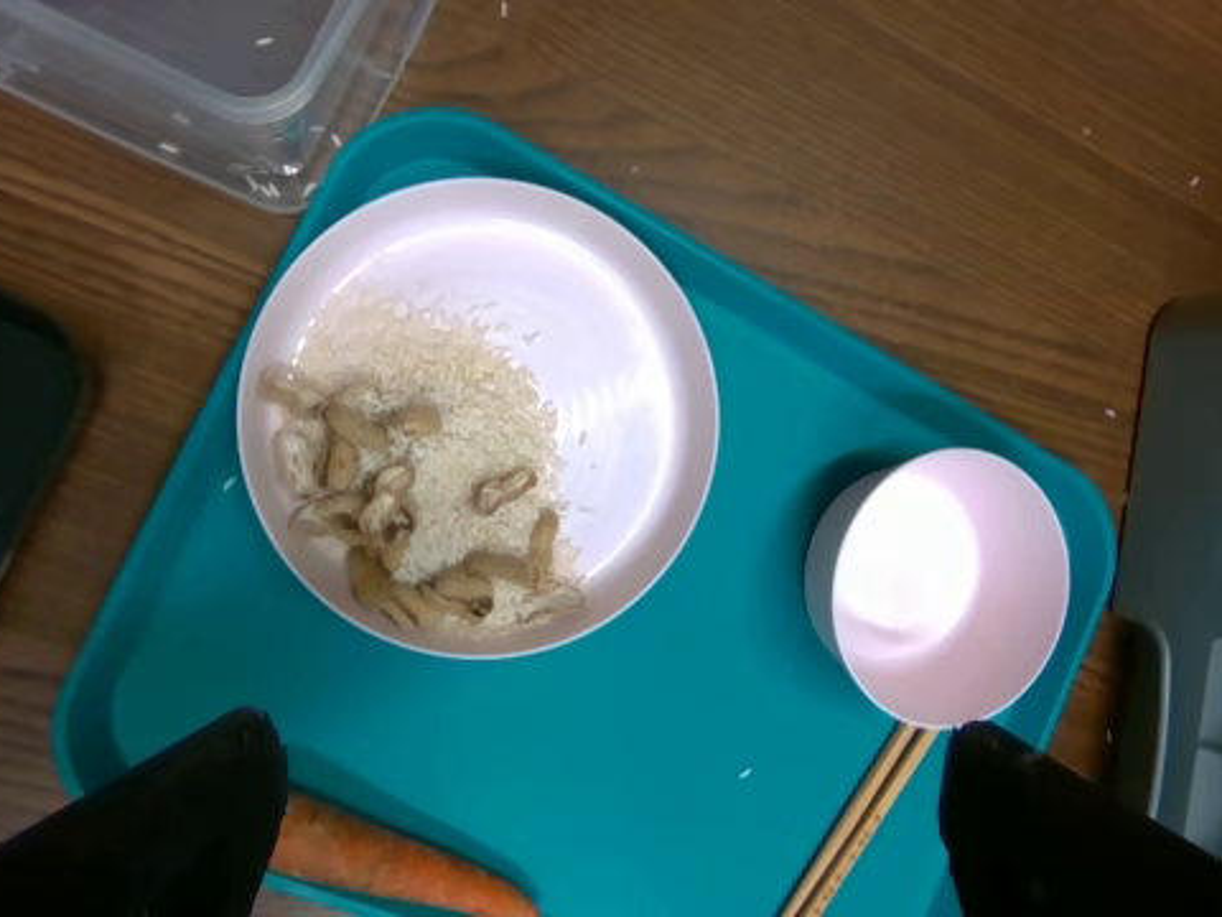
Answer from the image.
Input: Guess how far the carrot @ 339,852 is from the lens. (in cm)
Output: I'd say 30.6 cm.
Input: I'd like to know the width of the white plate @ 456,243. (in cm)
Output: Around 18.6 cm, I'd say.
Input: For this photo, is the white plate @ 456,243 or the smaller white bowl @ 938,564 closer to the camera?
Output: The white plate, it seems.
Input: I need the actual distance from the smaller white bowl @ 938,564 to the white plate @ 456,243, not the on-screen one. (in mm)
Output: About 266 mm apart.
